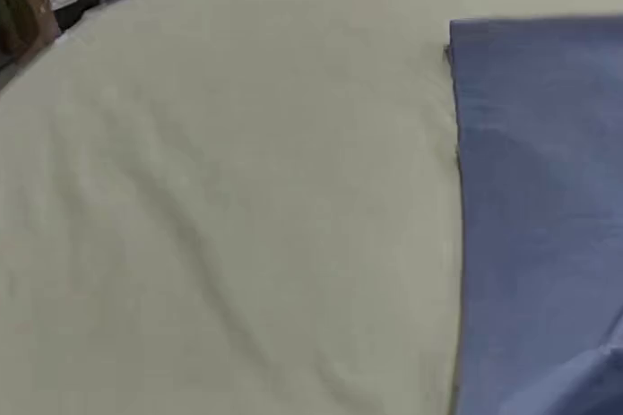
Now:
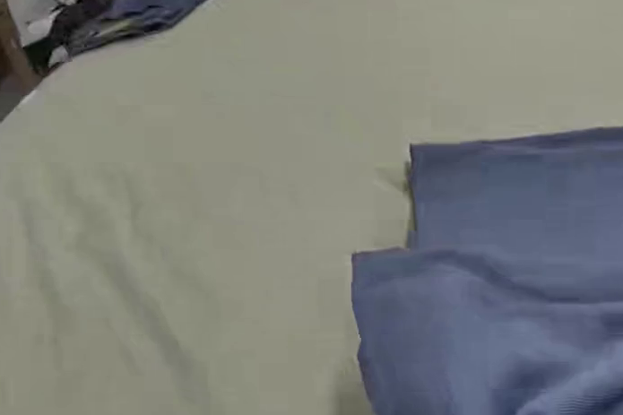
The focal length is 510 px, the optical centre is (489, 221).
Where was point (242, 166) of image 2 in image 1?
[273, 83]
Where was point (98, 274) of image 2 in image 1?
[121, 179]
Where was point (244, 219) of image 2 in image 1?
[272, 126]
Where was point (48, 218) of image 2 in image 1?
[75, 135]
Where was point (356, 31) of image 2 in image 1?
out of view
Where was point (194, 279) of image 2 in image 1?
[217, 179]
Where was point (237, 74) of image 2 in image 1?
[271, 10]
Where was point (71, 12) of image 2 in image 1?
out of view
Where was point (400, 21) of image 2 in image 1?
out of view
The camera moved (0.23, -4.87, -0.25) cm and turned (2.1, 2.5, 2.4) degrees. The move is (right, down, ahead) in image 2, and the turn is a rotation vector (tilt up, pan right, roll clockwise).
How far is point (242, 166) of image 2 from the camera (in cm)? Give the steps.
Same point in image 1: (273, 83)
Lens distortion: too large to triangulate
Estimated depth ≈ 40.3 cm
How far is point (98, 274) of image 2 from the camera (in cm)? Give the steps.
Same point in image 1: (121, 179)
Lens distortion: too large to triangulate
Estimated depth ≈ 31.6 cm
